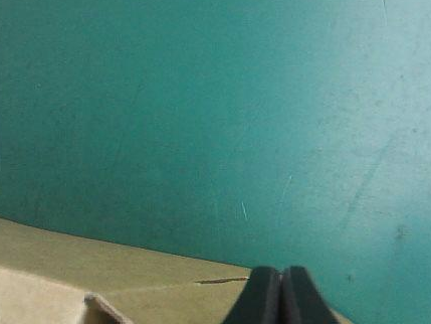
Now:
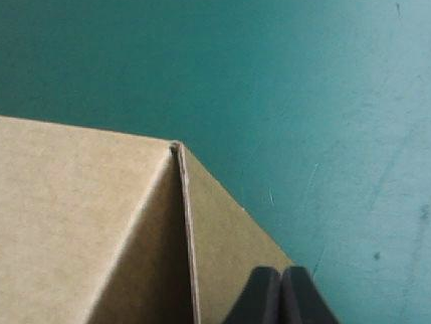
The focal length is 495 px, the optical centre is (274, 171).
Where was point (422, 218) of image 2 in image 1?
[398, 239]
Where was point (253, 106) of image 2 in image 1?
[224, 107]
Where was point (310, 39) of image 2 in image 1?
[284, 28]
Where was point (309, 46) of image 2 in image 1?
[283, 37]
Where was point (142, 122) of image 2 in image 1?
[111, 122]
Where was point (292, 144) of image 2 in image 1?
[266, 152]
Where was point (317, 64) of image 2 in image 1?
[292, 59]
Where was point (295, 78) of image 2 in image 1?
[268, 76]
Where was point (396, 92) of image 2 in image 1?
[376, 95]
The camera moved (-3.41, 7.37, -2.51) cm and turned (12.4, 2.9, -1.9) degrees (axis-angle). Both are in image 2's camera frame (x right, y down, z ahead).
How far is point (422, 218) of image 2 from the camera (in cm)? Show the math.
In image 1: (398, 239)
Lens distortion: small
Corrected for the turn = (398, 239) rotated by (-12.4, -2.9, 1.9) degrees = (374, 356)
Disparity in y = 356 - 218 = 138 px
Pixels from centre = 356 - 171 = 185 px
Depth = (focal length × move down - pixels from centre × move ahead) / disparity = (495 × 7.37 - 185 × (-2.51)) / 138 = (3648.15 - (-464.35)) / 138 = 4112.5 / 138 = 29.8 cm
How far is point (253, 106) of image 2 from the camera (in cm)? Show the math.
In image 1: (224, 107)
Lens distortion: small
Corrected for the turn = (224, 107) rotated by (-12.4, -2.9, 1.9) degrees = (199, 212)
Disparity in y = 212 - 106 = 106 px
Pixels from centre = 212 - 171 = 41 px
Depth = (focal length × move down - pixels from centre × move ahead) / disparity = (495 × 7.37 - 41 × (-2.51)) / 106 = (3648.15 - (-102.91)) / 106 = 3751.06 / 106 = 35.4 cm
